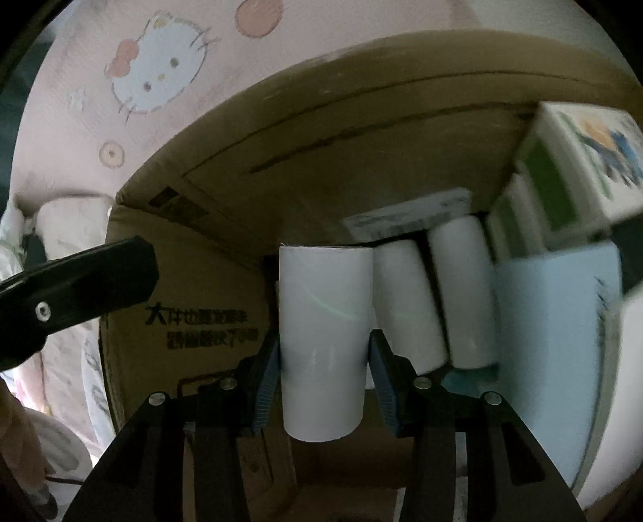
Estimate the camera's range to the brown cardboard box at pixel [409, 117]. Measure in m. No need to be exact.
~0.08 m
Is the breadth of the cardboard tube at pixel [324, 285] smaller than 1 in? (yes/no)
no
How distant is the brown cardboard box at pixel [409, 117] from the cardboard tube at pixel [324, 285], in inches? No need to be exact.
~3 in
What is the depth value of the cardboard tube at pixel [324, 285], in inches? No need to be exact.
~4 in
